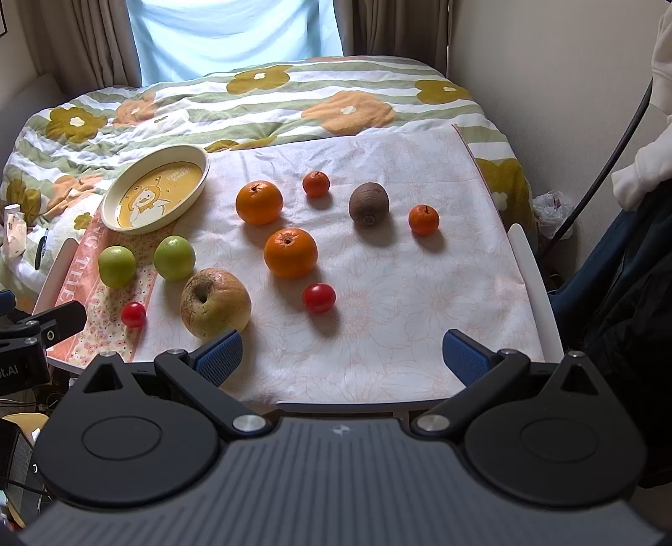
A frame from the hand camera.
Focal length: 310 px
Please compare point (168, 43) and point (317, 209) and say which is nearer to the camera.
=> point (317, 209)
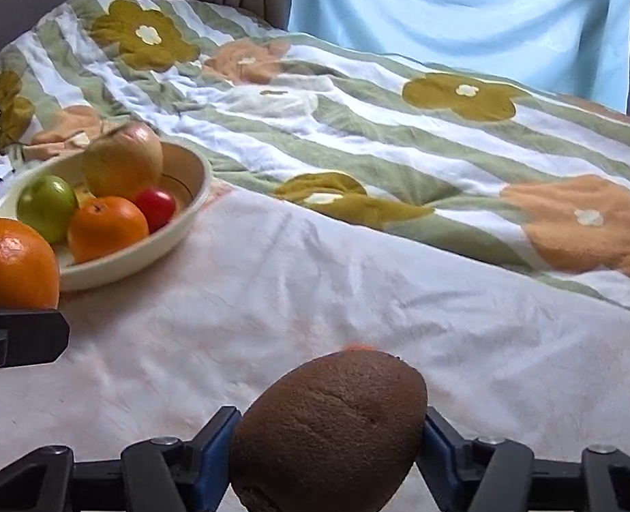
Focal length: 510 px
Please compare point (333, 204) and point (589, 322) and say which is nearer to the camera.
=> point (589, 322)
